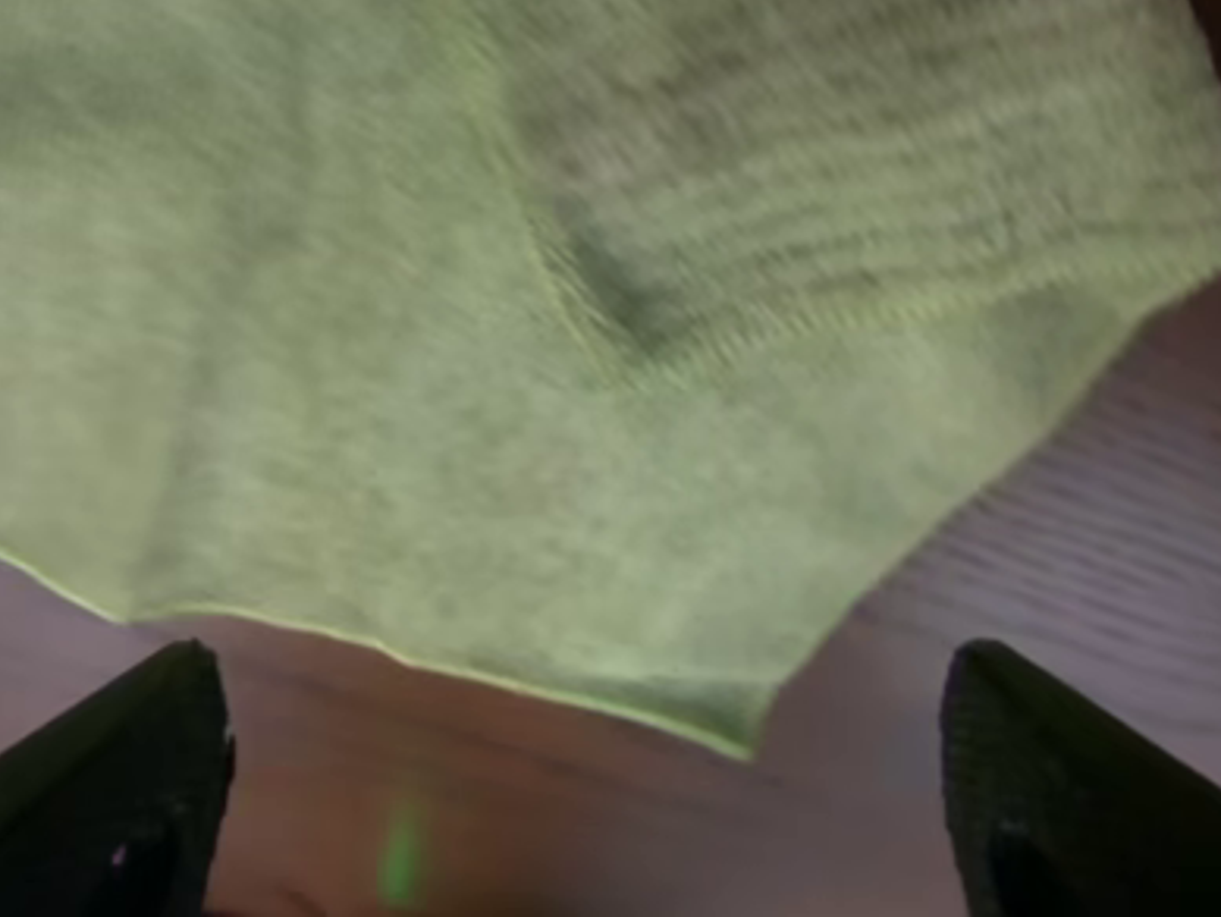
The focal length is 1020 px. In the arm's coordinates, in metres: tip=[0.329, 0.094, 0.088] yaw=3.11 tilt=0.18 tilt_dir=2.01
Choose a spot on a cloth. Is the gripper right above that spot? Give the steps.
Cloth: pixel (406, 221)
Going straight down, the gripper lands at: (524, 227)
Gap right in the picture: about -0.020 m
Gap up in the picture: about 0.001 m
Picture right, in the arm's axes = (cos(yaw), sin(yaw)) = (cos(3.11), sin(3.11)) = (-1.000, 0.032)
Picture up, in the arm's axes = (-sin(yaw), cos(yaw)) = (-0.032, -1.000)
Move = gap right * picture right + gap up * picture up = -0.020 * (-1.000, 0.032) + 0.001 * (-0.032, -1.000) = (0.020, -0.002) m
Goal = tip + move = (0.329, 0.094) + (0.020, -0.002) = (0.349, 0.092) m
Distance to move = sqrt(0.020^2 + (-0.002)^2) = 0.02010 m
Lined up (within 0.02 m)? 0.02010 >= 0.02, so no
